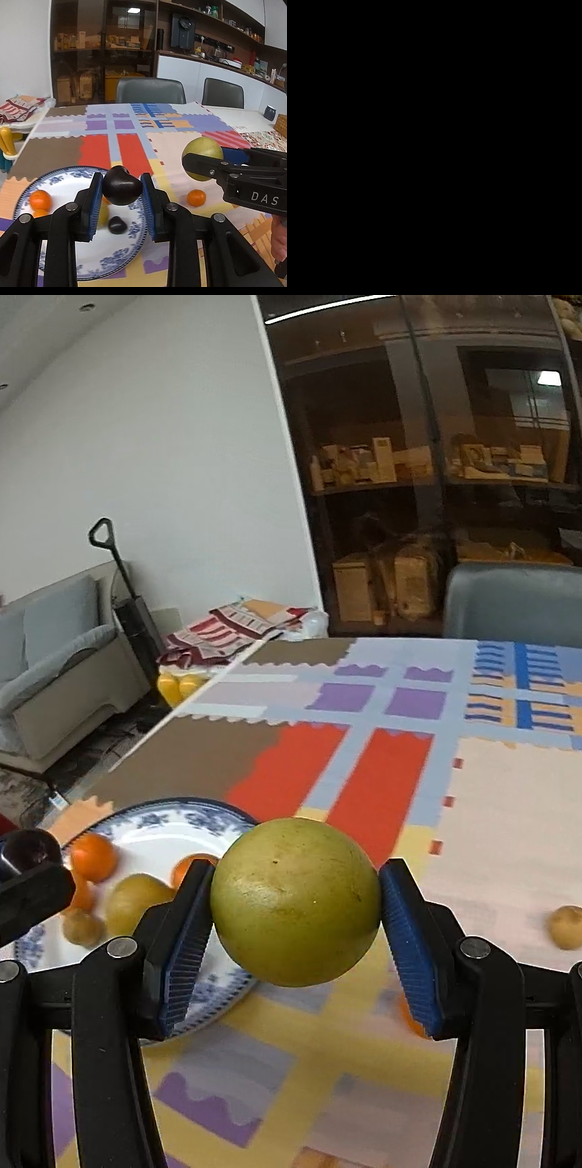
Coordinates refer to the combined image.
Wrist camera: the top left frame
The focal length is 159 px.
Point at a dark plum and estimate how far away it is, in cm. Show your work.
Location: (121, 188)
Opposite edges: (105, 174), (135, 200)
Size in pixels = sqrt((135 - 105)^2 + (200 - 174)^2) = 40 px
Real size: about 2.8 cm
Distance from the camera = focal length * real size / size in pixels = 159 * 2.8 / 40 = 11.1 cm
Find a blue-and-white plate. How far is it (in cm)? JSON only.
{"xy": [72, 178], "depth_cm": 28.6}
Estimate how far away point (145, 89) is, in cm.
72.8
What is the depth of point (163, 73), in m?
1.13
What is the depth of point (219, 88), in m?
0.88
